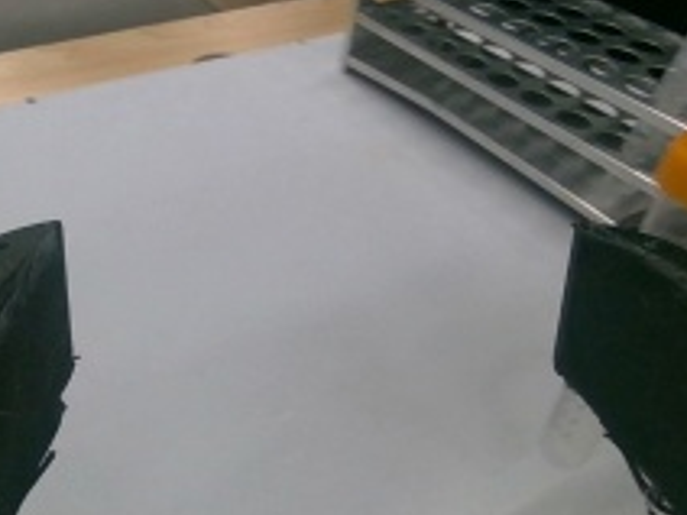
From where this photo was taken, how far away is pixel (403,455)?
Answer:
0.258 metres
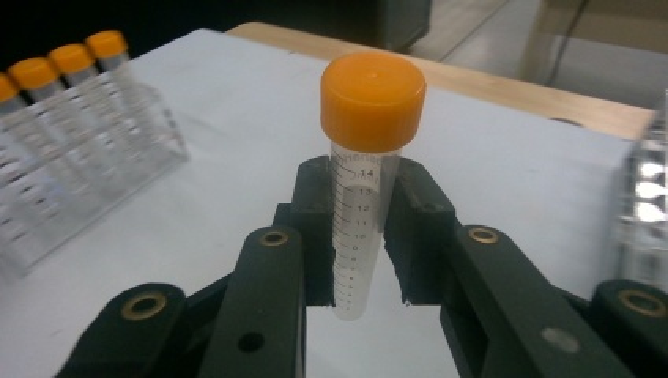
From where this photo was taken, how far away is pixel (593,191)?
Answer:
0.267 metres
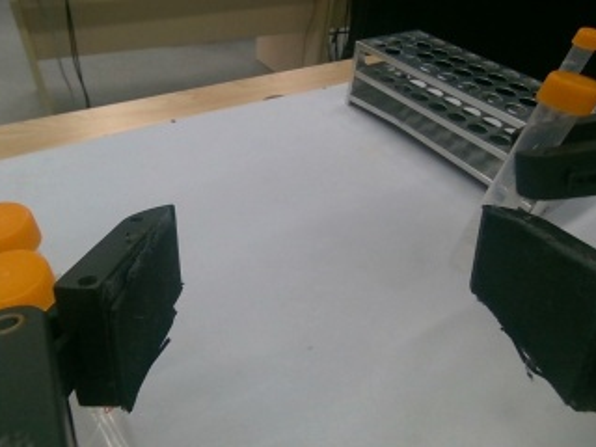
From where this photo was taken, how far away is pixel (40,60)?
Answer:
1.293 metres
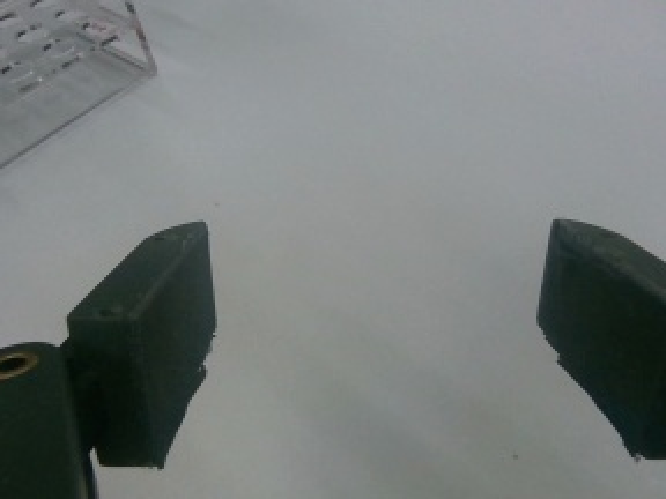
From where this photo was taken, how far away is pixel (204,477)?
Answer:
0.158 metres
